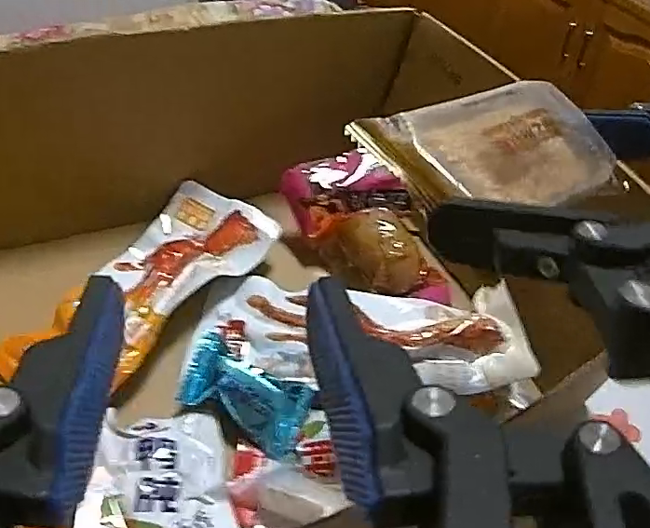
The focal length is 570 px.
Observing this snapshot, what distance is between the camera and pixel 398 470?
0.078 meters

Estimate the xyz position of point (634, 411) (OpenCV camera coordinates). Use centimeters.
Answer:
(18.7, 9.6, 30.1)

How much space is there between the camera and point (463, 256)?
15.4 centimetres

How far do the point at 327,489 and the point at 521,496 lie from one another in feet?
0.528

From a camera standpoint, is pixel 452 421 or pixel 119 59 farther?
pixel 119 59

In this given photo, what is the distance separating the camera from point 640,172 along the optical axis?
1.276 meters

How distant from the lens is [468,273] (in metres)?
0.337

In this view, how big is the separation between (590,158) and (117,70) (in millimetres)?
222

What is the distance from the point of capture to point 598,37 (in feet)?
4.123

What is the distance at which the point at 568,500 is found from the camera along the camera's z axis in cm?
7.4

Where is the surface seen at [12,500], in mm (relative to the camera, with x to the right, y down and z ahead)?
(-40, 35, 66)

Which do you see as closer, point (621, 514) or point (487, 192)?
point (621, 514)

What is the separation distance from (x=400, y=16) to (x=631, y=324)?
28.3cm

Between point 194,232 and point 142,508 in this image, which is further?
point 194,232

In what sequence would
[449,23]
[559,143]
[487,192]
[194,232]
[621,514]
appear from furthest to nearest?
[449,23], [194,232], [559,143], [487,192], [621,514]

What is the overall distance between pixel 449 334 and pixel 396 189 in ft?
0.324

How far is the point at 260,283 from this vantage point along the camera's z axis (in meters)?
0.308

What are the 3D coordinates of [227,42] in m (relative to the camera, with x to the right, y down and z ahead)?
(-0.050, -0.117, 0.283)

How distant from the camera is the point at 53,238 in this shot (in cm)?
31.1

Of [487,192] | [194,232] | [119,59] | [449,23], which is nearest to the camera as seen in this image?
[487,192]

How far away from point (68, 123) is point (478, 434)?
10.24 inches

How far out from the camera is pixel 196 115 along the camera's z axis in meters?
0.305

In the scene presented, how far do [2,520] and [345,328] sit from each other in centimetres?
6.6
